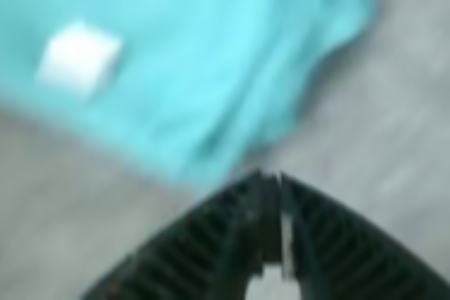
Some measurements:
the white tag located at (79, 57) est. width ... 22 mm
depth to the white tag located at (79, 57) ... 216 mm
